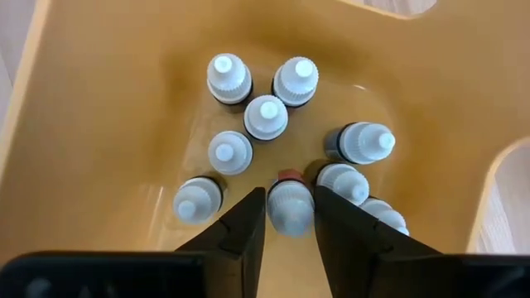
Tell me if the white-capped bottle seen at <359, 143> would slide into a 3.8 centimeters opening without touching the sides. yes
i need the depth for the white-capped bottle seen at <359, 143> about 107 millimeters
